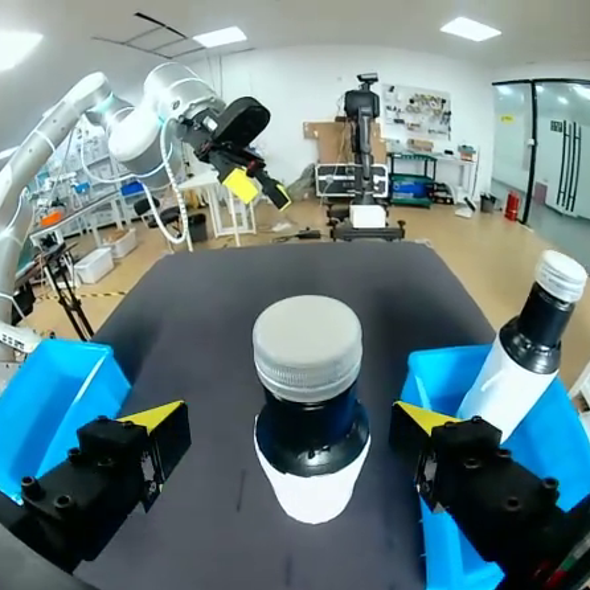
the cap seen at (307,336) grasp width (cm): 3.7
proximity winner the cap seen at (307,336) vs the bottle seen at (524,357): cap
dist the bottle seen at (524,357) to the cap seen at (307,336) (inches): 6.7
